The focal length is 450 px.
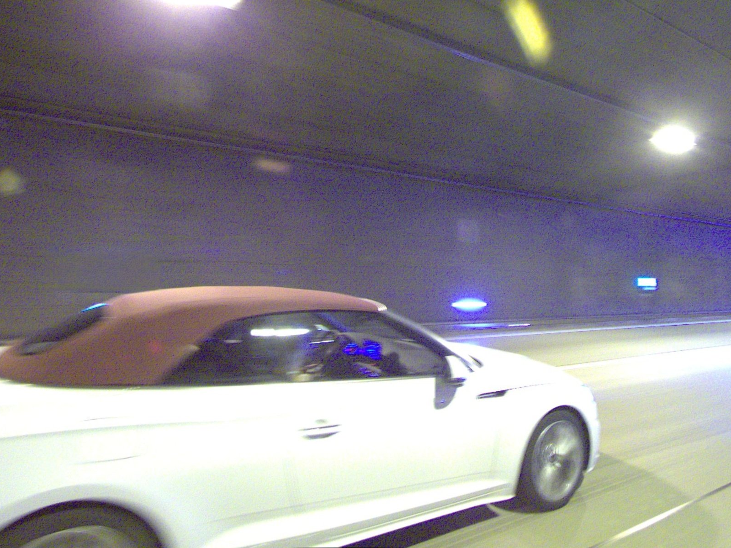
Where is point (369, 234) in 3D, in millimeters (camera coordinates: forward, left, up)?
(12250, -109, 1028)

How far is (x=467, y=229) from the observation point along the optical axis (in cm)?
1420

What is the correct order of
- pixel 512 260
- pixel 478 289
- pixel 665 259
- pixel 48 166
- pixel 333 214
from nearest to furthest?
pixel 48 166, pixel 333 214, pixel 478 289, pixel 512 260, pixel 665 259

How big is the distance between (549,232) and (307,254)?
9469mm

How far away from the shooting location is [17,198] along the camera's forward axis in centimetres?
810

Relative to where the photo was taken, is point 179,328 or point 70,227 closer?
point 179,328

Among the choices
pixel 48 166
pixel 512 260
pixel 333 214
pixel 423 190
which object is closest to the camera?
pixel 48 166

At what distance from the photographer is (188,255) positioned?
9686 mm

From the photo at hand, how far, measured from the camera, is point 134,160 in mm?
9202

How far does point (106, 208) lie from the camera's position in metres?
8.87

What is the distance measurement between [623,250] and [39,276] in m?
19.6

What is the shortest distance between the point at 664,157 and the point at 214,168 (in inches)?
488

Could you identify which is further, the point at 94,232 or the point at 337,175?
the point at 337,175

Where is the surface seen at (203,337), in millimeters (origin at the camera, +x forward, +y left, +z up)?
(2126, 779, -291)

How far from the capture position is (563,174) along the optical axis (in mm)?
15045

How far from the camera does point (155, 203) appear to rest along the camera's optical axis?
370 inches

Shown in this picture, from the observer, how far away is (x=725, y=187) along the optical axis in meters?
17.3

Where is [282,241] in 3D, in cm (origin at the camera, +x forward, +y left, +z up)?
(1088, 202, 76)

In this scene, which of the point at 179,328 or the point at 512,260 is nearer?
the point at 179,328

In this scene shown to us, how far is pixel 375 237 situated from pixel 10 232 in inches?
317

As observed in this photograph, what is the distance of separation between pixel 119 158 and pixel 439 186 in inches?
338

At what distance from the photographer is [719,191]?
17929mm

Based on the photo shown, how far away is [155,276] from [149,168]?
2219 millimetres
